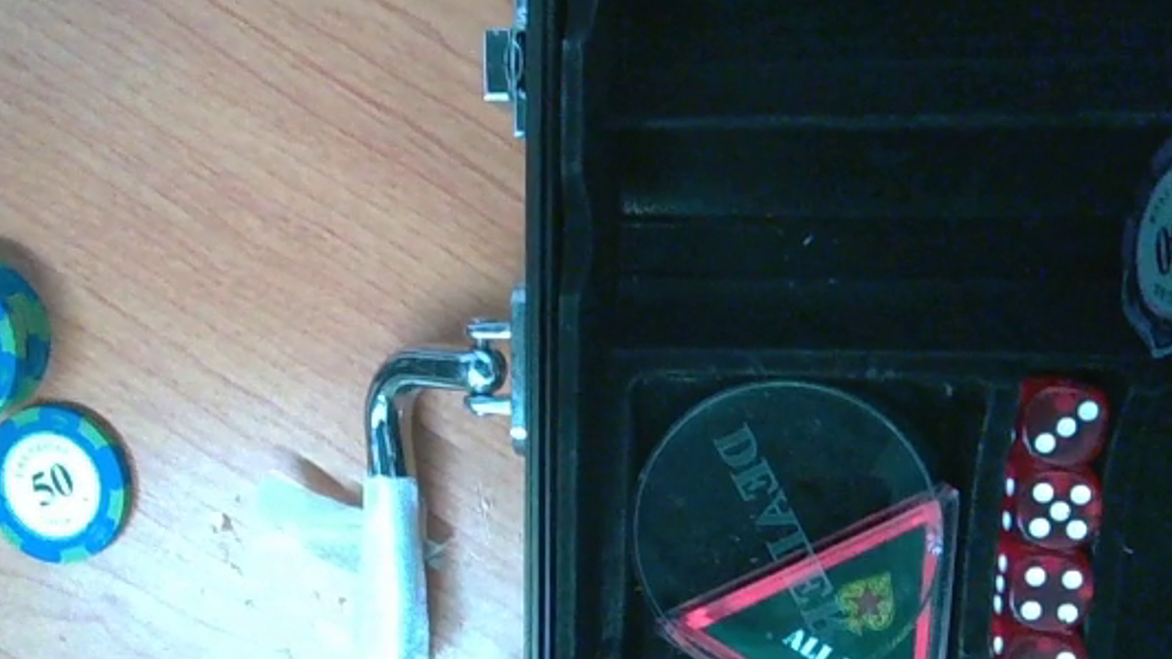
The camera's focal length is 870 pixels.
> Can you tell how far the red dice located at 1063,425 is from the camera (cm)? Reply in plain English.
The distance between the lens and the red dice located at 1063,425 is 16.2 cm.
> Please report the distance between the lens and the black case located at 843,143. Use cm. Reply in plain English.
The black case located at 843,143 has a depth from the camera of 16.7 cm.
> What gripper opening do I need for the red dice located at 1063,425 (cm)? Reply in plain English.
The width across the red dice located at 1063,425 works out to 1.6 cm.
